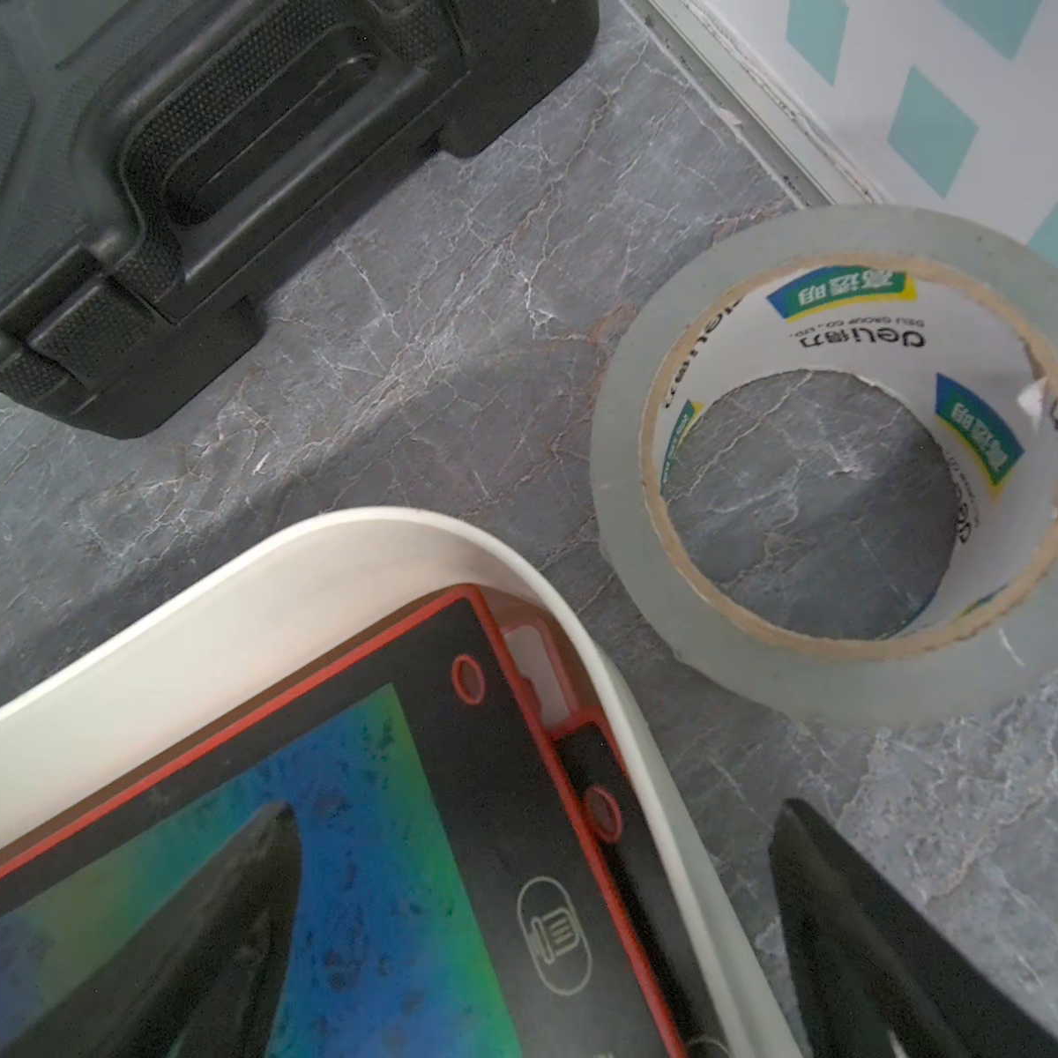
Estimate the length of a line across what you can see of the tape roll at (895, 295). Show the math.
Actual size ≈ 10.1 cm
Opposite edges: (875, 205), (875, 723)
Size in the image = 723 - 205 = 518 px
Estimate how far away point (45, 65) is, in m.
0.196
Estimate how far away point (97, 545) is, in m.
0.225
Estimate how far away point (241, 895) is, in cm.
7.9
